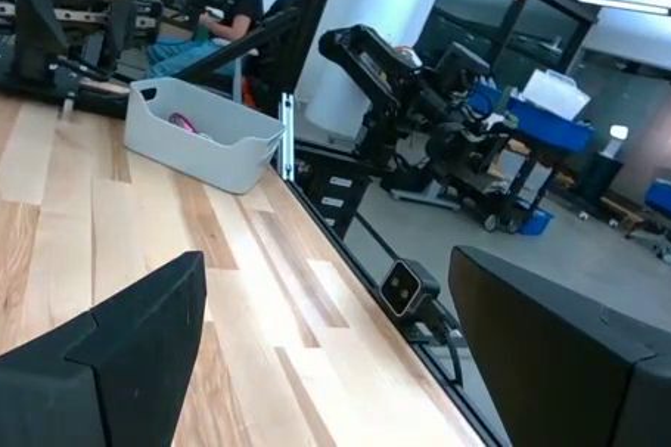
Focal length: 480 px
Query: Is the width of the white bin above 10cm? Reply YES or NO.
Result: YES.
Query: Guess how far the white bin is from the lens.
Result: 57.3cm.
